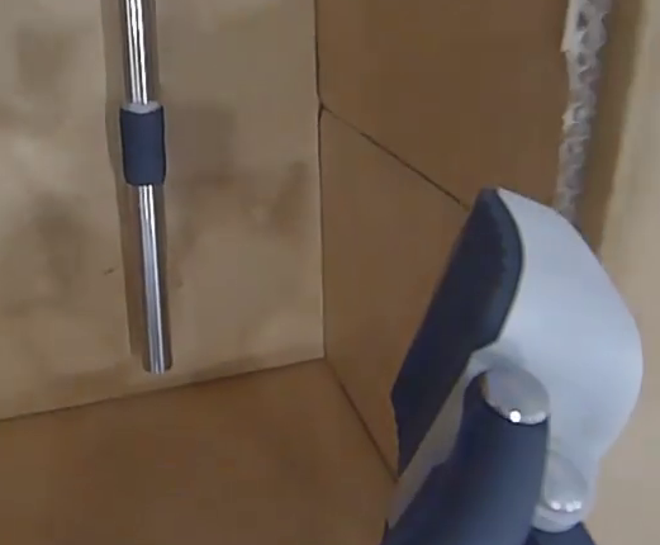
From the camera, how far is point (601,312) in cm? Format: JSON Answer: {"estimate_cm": 9.7}
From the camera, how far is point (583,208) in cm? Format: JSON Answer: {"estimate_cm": 15.4}
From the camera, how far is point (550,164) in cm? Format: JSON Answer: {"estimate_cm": 15.1}
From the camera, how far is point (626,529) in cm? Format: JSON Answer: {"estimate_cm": 19.4}
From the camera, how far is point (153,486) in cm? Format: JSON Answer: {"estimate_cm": 28.5}
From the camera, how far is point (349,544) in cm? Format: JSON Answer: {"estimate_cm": 27.0}
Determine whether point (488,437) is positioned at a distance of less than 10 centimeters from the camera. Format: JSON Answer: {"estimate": true}
